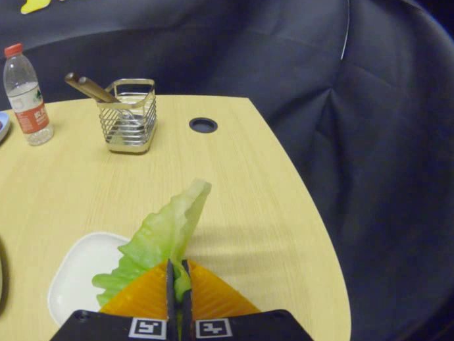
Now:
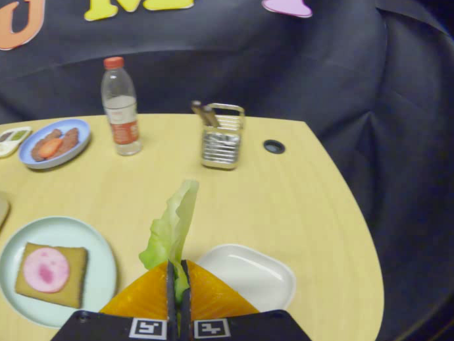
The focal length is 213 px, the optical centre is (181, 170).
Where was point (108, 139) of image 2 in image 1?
[20, 130]
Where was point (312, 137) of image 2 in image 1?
[256, 114]
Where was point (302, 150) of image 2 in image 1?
[240, 128]
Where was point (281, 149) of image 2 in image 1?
[212, 128]
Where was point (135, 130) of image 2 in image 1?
[40, 116]
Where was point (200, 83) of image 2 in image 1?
[131, 65]
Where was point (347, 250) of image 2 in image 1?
[298, 254]
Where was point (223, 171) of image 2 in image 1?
[132, 155]
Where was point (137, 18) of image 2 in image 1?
[70, 6]
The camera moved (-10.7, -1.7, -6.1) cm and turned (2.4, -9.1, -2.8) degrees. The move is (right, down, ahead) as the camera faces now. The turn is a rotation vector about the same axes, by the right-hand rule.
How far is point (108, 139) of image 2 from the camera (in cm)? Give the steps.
In image 1: (20, 130)
Lens distortion: too large to triangulate
Depth ≈ 50.5 cm
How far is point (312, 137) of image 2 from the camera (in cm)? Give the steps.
In image 1: (256, 114)
Lens distortion: too large to triangulate
Depth ≈ 50.4 cm
